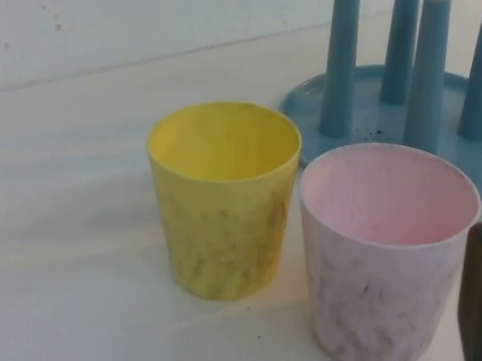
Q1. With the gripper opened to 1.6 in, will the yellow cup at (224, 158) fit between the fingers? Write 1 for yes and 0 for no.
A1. 0

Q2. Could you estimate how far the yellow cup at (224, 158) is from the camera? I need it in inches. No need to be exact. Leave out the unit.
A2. 15

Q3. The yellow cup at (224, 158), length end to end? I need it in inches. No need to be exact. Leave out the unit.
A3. 4

